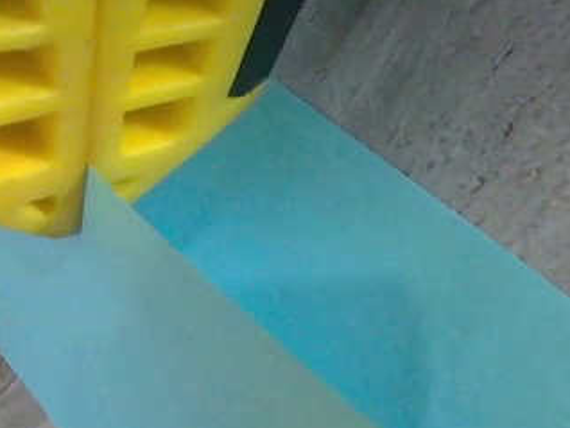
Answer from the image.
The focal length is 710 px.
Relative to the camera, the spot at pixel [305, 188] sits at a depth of 14.6 cm.
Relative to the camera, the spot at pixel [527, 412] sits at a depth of 11.3 cm.
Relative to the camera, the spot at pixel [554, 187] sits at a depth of 11.7 cm.
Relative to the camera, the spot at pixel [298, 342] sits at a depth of 14.1 cm.
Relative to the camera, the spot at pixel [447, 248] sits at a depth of 12.7 cm.
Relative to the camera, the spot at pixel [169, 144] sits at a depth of 10.6 cm.
